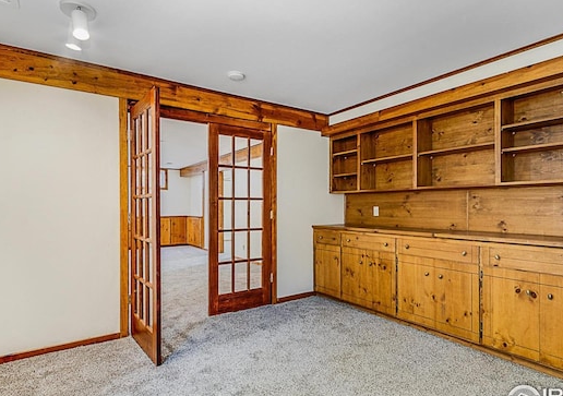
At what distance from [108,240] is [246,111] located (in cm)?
196

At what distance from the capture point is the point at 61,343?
292 centimetres

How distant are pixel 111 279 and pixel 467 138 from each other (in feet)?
11.6

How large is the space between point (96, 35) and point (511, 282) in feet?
11.4

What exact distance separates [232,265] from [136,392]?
6.08ft

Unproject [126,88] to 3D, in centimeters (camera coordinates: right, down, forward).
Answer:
(-139, -98, 326)

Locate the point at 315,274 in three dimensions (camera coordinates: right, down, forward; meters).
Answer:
(0.44, 0.98, 4.51)

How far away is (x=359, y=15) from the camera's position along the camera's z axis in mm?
2264

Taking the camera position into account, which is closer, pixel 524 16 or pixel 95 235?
pixel 524 16

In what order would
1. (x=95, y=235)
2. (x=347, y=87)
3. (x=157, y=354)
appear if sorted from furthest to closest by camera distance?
(x=347, y=87), (x=95, y=235), (x=157, y=354)

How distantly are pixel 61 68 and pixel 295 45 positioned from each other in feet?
6.29

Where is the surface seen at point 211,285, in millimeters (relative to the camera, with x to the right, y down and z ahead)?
(-752, 941, 3824)

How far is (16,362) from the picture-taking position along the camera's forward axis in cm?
269

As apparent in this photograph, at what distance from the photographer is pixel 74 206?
301 cm

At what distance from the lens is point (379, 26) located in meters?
2.40

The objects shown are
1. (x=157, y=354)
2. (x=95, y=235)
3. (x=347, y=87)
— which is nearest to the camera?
(x=157, y=354)

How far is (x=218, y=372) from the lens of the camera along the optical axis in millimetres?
2480

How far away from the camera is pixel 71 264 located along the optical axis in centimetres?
298

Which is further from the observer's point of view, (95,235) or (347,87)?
(347,87)

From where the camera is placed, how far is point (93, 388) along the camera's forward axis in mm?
2279

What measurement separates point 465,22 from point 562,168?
4.71 feet

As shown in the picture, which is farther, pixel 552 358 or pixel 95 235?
pixel 95 235

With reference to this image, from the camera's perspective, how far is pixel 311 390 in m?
2.22
